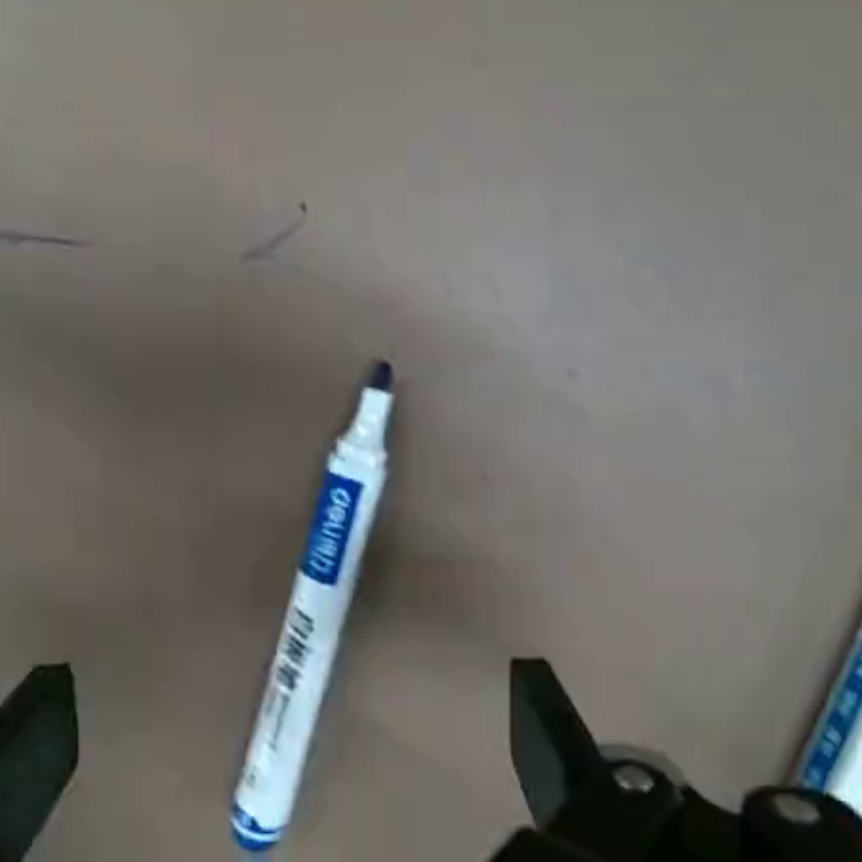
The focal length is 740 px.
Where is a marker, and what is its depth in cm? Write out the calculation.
Location: (357, 470)
Edges: (291, 598), (346, 613)
Apparent span = √((346 - 291)² + (613 - 598)²) = 57 px
True span ≈ 1.5 cm
Distance = focal length × true span / apparent span = 740 × 1.5 / 57 = 19.5 cm
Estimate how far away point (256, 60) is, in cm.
19.0
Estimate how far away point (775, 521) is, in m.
0.190
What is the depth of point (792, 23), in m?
0.177
